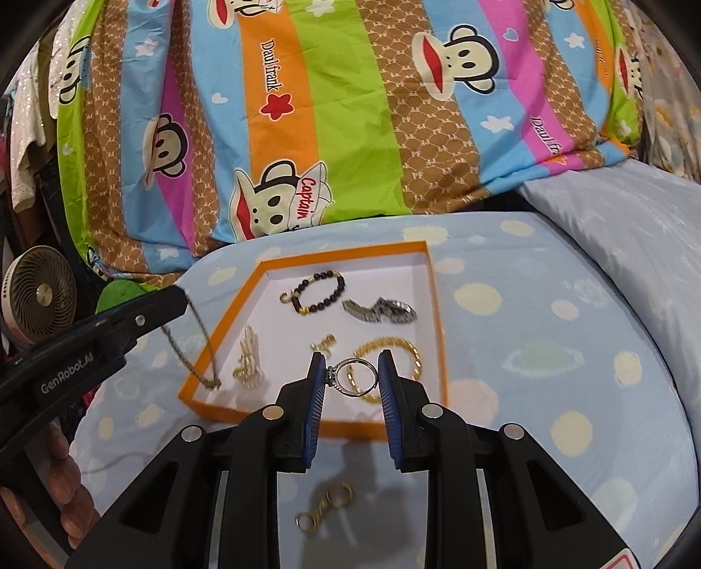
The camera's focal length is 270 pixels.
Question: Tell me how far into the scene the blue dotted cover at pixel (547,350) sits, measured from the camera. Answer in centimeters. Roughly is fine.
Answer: 17 cm.

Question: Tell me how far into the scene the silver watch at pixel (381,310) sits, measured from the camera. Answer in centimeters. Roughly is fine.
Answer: 25 cm.

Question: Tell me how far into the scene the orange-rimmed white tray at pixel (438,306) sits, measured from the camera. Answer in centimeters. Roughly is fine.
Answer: 21 cm.

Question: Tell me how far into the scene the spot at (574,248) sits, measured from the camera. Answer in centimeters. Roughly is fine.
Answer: 26 cm.

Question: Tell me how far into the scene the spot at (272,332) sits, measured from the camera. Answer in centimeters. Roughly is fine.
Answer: 27 cm.

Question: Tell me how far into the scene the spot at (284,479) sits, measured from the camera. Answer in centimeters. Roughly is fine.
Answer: 15 cm.

